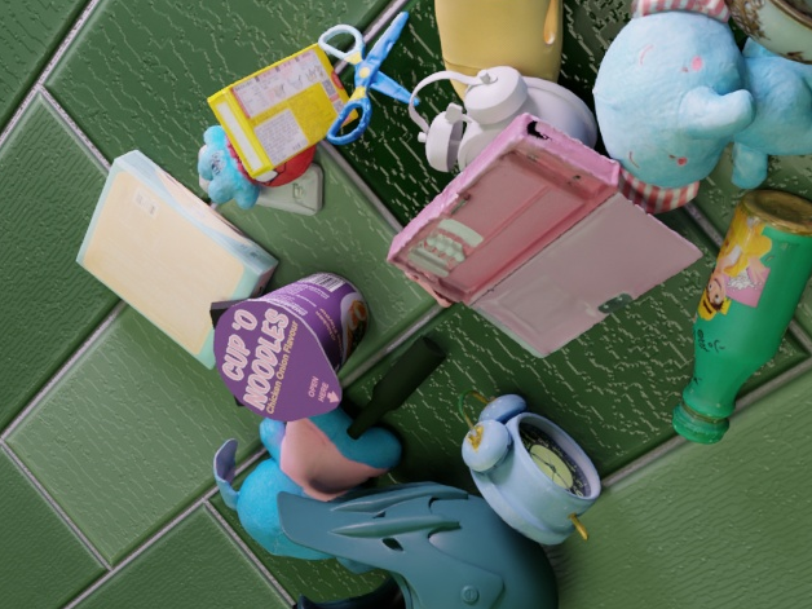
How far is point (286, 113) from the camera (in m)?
0.996
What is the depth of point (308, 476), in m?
1.168
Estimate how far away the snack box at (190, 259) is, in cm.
121.7
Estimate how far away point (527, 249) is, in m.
0.948
